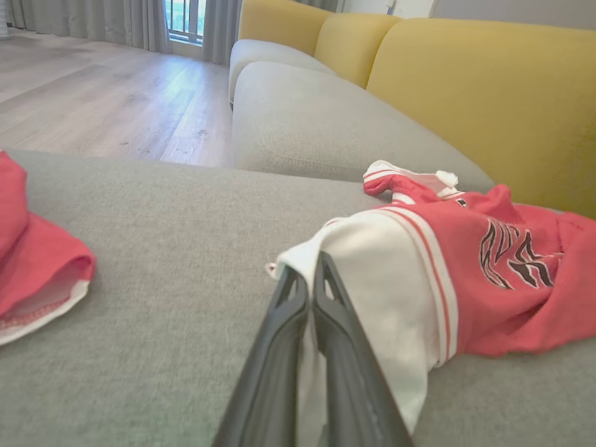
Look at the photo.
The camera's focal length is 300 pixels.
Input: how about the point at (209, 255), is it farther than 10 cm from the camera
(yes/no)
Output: Yes.
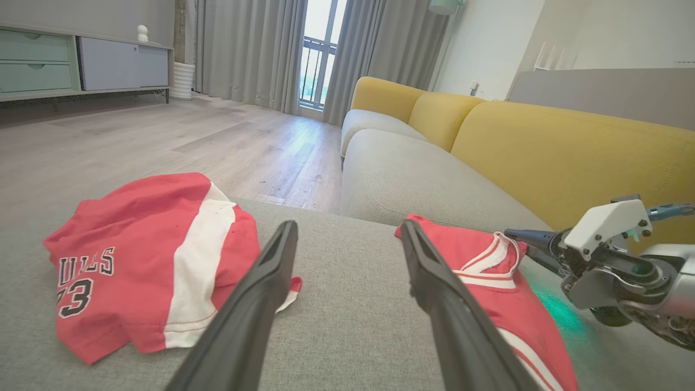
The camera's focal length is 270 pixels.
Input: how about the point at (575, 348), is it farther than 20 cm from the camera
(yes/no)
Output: Yes.
